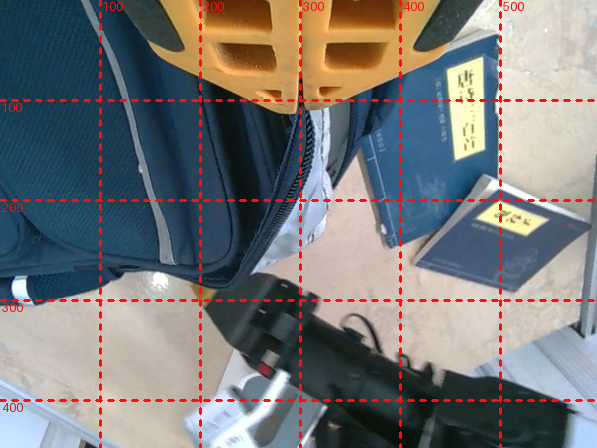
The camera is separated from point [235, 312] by 250 mm.
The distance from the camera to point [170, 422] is 506 mm.
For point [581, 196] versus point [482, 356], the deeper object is point [482, 356].
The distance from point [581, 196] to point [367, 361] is 383 mm.
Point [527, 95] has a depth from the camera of 350 mm.
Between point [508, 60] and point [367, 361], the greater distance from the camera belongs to point [508, 60].
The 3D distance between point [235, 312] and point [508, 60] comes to 322 mm.
